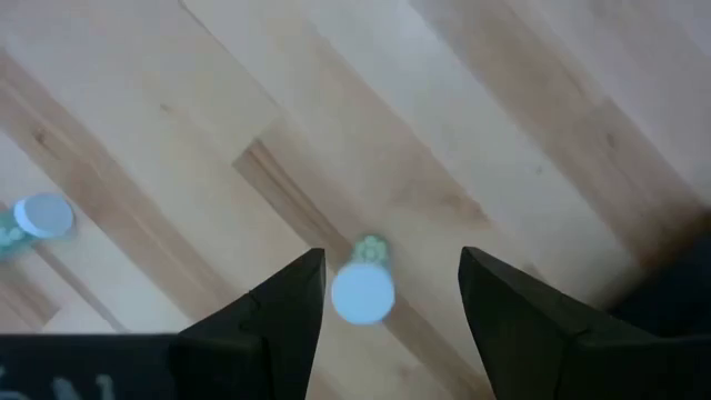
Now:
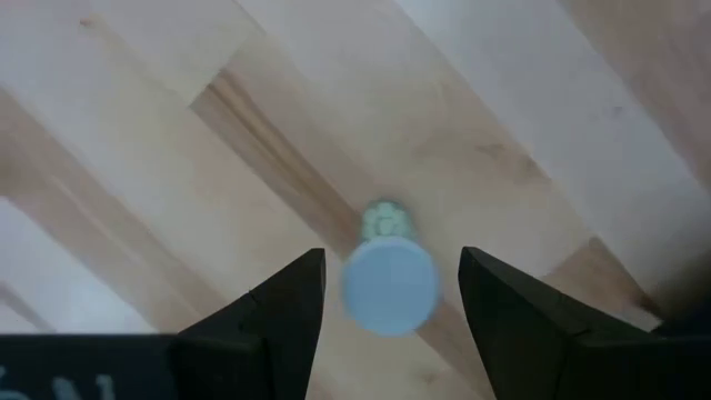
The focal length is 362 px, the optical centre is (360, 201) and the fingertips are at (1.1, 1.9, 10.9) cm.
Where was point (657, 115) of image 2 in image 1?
[568, 174]
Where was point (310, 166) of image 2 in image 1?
[316, 207]
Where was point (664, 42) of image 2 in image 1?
[569, 123]
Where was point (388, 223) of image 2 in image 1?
[371, 251]
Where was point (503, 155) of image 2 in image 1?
[457, 203]
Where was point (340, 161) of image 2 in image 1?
[338, 205]
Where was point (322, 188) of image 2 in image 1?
[324, 223]
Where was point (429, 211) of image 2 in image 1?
[402, 243]
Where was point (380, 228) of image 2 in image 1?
[366, 254]
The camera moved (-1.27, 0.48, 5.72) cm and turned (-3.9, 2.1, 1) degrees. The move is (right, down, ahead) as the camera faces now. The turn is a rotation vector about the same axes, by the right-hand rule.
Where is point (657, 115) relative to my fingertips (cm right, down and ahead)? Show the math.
Match in image 1: (568, 174)
Lens distortion: small
Corrected for the turn = (568, 174) rotated by (3.9, -2.1, -1) degrees = (552, 146)
Disparity in x = 552 - 657 = -105 px
Pixels from centre = 552 - 360 = 192 px
Depth = (focal length * move right - pixels from centre * move ahead) / disparity = (362 * (-1.27) - 192 * 5.72) / (-105) = (-459.74 - 1098.24) / (-105) = -1557.98 / (-105) = 14.8 cm
Right of the camera ~ 12.3 cm
Down from the camera ~ -3.6 cm
From the fingertips = (right, down, depth) - fingertips = (12.3, -3.6, 14.8) - (1.1, 1.9, 10.9) = (11.2, -5.5, 3.9) cm
Between the fingers? no
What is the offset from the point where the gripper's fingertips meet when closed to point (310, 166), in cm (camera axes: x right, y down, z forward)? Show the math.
Match in image 1: (316, 207)
Lens distortion: small
Corrected for the turn = (316, 207) rotated by (3.9, -2.1, -1) degrees = (302, 183)
Disparity in y = 183 - 166 = 17 px
Pixels from centre = 183 - 201 = -18 px
Depth = (focal length * move down - pixels from centre * move ahead) / disparity = (362 * 0.48 - (-18) * 5.72) / 17 = (173.76 - (-102.96)) / 17 = 276.72 / 17 = 16.3 cm
Right of the camera = (x - centre x) * depth / focal length = (310 - 360) * 16.3 / 362 = -2.3 cm
Down from the camera = (y - centre y) * depth / focal length = (166 - 201) * 16.3 / 362 = -1.6 cm
From the fingertips = (right, down, depth) - fingertips = (-2.3, -1.6, 16.3) - (1.1, 1.9, 10.9) = (-3.4, -3.5, 5.4) cm
Between the fingers? no
